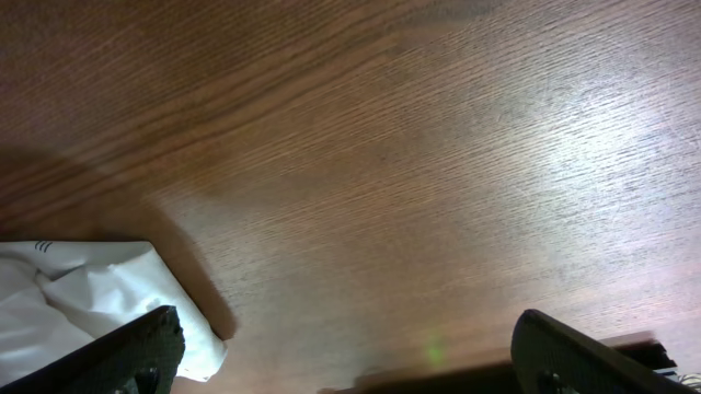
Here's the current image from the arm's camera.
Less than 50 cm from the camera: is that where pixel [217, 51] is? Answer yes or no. Yes.
